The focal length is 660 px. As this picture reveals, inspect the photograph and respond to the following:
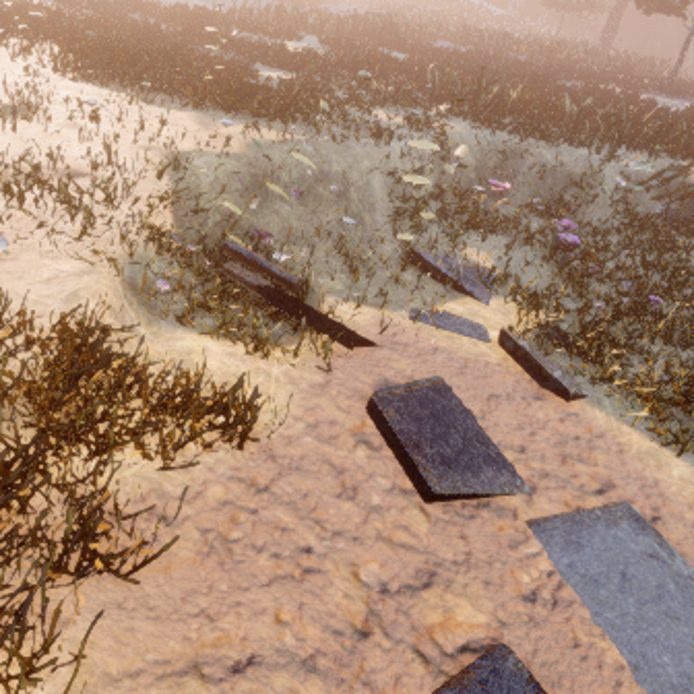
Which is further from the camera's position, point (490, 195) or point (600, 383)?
point (490, 195)

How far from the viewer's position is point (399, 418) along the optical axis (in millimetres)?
6515

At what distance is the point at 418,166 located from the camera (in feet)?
42.6

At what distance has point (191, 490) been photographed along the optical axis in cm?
518

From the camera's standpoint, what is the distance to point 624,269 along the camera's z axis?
1174cm

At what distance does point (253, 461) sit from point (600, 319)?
590 centimetres

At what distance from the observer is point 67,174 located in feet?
26.2

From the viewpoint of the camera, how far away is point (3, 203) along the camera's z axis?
24.1 feet

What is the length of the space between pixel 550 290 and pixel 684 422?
271 cm

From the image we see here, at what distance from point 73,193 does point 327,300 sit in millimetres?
3495

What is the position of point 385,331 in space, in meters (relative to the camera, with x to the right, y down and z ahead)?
(0.41, -0.22, 8.13)

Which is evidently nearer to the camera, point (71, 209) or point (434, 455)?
point (434, 455)

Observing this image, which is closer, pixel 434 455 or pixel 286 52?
pixel 434 455

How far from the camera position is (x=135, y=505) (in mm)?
4868

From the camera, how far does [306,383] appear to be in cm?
680

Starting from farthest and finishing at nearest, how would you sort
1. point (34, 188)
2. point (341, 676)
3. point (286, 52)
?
point (286, 52), point (34, 188), point (341, 676)

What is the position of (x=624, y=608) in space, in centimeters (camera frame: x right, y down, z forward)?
(195, 185, 534)

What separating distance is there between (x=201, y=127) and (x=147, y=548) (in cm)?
791

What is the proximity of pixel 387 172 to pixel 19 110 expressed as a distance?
20.2 feet

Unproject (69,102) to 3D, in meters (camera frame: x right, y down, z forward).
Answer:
(-4.90, -4.31, 10.71)

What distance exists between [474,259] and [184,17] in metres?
16.4

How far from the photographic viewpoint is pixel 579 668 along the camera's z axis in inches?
190

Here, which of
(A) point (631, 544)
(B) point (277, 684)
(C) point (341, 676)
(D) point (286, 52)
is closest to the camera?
(B) point (277, 684)
